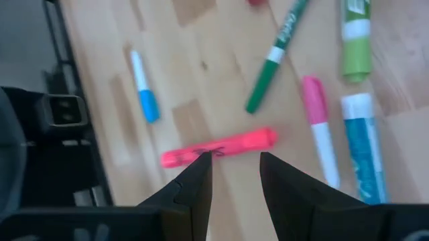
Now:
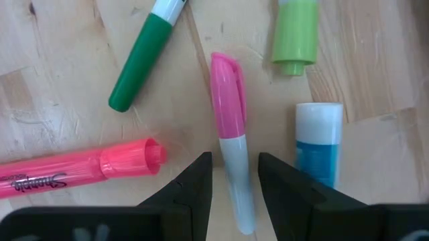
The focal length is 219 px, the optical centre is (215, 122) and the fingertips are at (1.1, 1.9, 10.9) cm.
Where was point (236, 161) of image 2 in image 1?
[321, 137]
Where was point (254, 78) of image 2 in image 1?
[332, 86]
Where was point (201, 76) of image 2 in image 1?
[297, 89]
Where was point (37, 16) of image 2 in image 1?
[207, 68]
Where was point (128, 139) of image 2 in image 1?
[256, 128]
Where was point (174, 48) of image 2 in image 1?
[280, 76]
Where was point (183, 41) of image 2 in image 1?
[285, 71]
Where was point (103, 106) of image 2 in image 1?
[241, 111]
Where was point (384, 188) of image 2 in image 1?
out of view
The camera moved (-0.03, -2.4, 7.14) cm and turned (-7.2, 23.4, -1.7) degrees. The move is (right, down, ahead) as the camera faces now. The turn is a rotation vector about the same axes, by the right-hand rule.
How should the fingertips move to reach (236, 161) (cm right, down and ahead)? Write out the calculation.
Match in image 1: (321, 137)
Lens distortion: small
Without the rotation = (321, 137) rotated by (7.2, -23.4, 1.7) degrees = (224, 111)
Disparity in y = 111 - 161 = -50 px
Pixels from centre = 111 - 122 = -11 px
Depth = (focal length · move down - pixels from centre · move ahead) / disparity = (219 · (-2.4) - (-11) · 7.14) / (-50) = (-525.6 - (-78.54)) / (-50) = -447.06 / (-50) = 8.9 cm
Right of the camera = (x - centre x) · depth / focal length = (236 - 215) · 8.9 / 219 = 0.9 cm
Down from the camera = (y - centre y) · depth / focal length = (161 - 122) · 8.9 / 219 = 1.6 cm
Offset = (right, down, depth) - fingertips = (0.9, 1.6, 8.9) - (1.1, 1.9, 10.9) = (-0.2, -0.3, -2.0) cm
Between the fingers? yes
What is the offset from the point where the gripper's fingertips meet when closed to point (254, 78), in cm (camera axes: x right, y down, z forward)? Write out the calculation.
Match in image 1: (332, 86)
Lens distortion: small
Without the rotation = (332, 86) rotated by (7.2, -23.4, 1.7) degrees = (236, 65)
Disparity in x = 236 - 254 = -18 px
Pixels from centre = 236 - 215 = 21 px
Depth = (focal length · move right - pixels from centre · move ahead) / disparity = (219 · (-0.03) - 21 · 7.14) / (-18) = (-6.57 - 149.94) / (-18) = -156.51 / (-18) = 8.7 cm
Right of the camera = (x - centre x) · depth / focal length = (254 - 215) · 8.7 / 219 = 1.5 cm
Down from the camera = (y - centre y) · depth / focal length = (78 - 122) · 8.7 / 219 = -1.7 cm
Offset = (right, down, depth) - fingertips = (1.5, -1.7, 8.7) - (1.1, 1.9, 10.9) = (0.4, -3.6, -2.2) cm
Between the fingers? no
